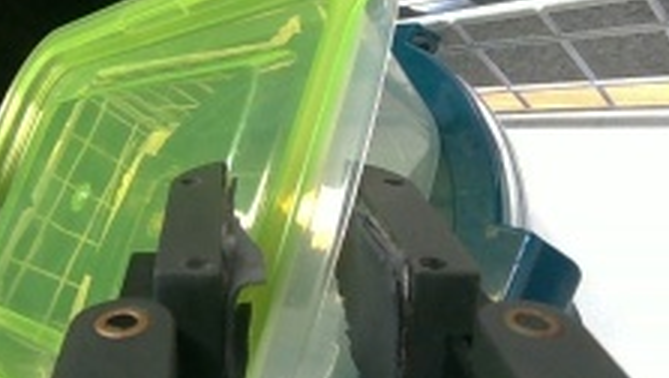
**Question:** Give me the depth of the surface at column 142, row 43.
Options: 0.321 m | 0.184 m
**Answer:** 0.184 m

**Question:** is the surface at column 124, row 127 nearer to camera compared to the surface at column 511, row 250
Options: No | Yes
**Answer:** No

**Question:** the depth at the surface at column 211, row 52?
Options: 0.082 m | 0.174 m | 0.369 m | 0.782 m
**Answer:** 0.174 m

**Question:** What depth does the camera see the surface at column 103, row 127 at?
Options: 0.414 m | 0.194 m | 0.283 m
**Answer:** 0.194 m

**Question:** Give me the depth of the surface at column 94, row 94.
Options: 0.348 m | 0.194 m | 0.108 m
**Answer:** 0.194 m

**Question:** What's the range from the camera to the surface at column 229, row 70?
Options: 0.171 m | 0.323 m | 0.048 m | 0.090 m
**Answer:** 0.171 m

